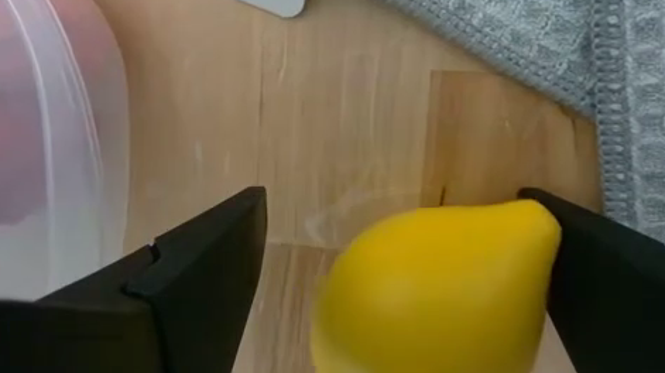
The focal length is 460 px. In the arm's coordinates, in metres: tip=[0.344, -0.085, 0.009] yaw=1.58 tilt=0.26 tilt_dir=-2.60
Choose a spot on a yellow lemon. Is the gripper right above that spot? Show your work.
Yellow lemon: at (441, 284)
Where the gripper would land: (394, 204)
Gap right in the image ≈ 0.010 m
Gap up in the image ≈ -0.006 m
Image right, in the arm's axes = (cos(yaw), sin(yaw)) = (cos(1.58), sin(1.58)) = (-0.009, 1.000)
Image up, in the arm's axes = (-sin(yaw), cos(yaw)) = (-1.000, -0.009)
Move = gap right · image right + gap up · image up = 0.010 · (-0.009, 1.000) + (-0.006) · (-1.000, -0.009) = (0.006, 0.010) m
Target = tip + move = (0.344, -0.085) + (0.006, 0.010) = (0.350, -0.075) m
Distance to move = √(0.006² + 0.010²) = 0.012 m
Lined up (within 0.02 m)? 0.012 < 0.02, so yes
